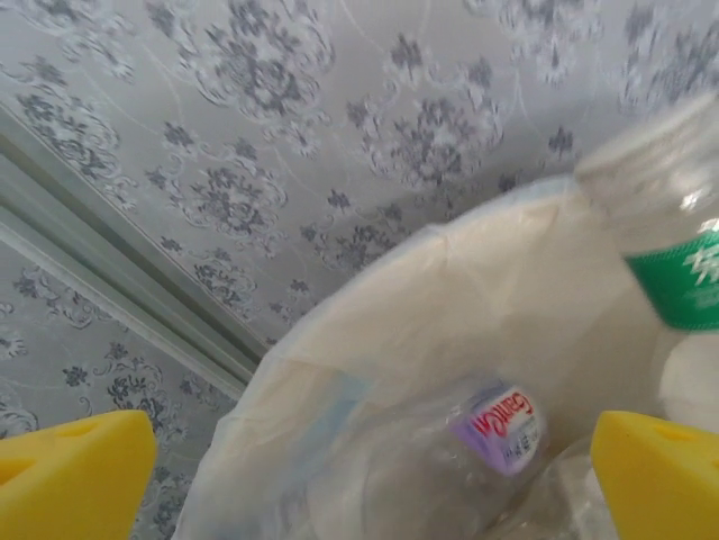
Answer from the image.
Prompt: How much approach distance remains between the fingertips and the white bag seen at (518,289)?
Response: 3.4 in

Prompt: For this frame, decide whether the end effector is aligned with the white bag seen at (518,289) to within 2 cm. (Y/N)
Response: N

